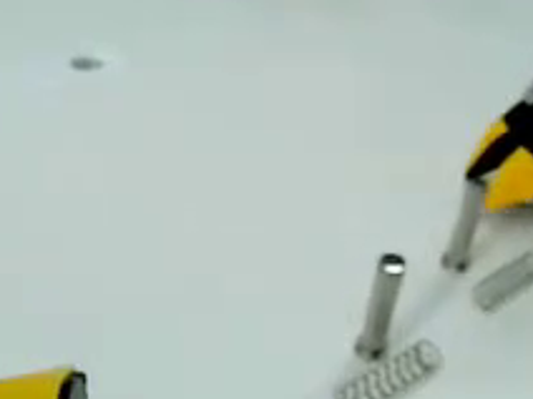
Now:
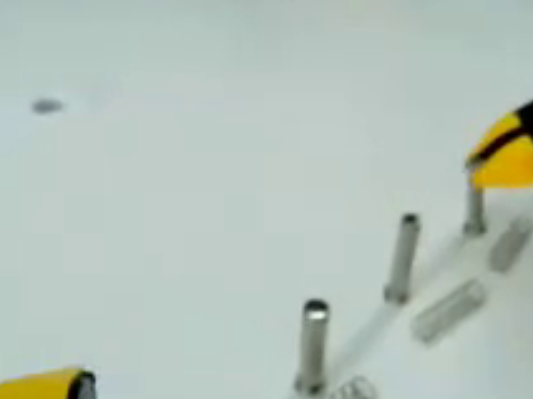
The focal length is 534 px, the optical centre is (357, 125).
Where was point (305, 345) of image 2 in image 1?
[374, 302]
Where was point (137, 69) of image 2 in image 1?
[177, 33]
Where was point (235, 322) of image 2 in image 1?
[288, 282]
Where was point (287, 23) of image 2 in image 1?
[328, 0]
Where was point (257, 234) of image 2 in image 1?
[309, 196]
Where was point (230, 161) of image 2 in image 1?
[277, 125]
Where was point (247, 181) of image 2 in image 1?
[296, 145]
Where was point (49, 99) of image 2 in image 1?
[86, 57]
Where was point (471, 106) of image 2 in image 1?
[515, 89]
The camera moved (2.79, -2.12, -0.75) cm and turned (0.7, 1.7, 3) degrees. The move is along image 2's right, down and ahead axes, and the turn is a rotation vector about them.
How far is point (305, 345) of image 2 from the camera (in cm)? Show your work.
Match in image 1: (374, 302)
Lens distortion: too large to triangulate
Estimated depth ≈ 22.3 cm
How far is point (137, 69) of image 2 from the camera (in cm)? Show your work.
Match in image 1: (177, 33)
Lens distortion: too large to triangulate
Estimated depth ≈ 57.9 cm
